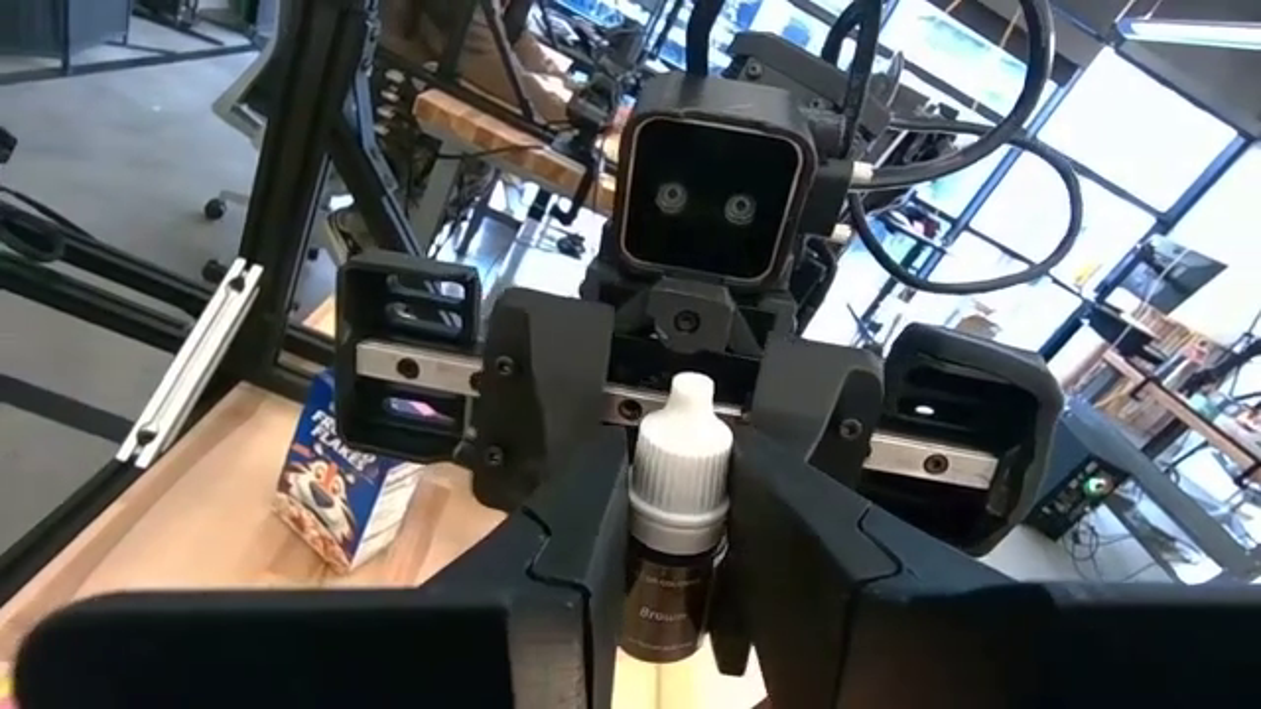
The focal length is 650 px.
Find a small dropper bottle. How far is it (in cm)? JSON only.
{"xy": [676, 550], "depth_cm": 9.4}
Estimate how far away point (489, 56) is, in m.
1.544
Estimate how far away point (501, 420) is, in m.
0.156
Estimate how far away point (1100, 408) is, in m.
3.303
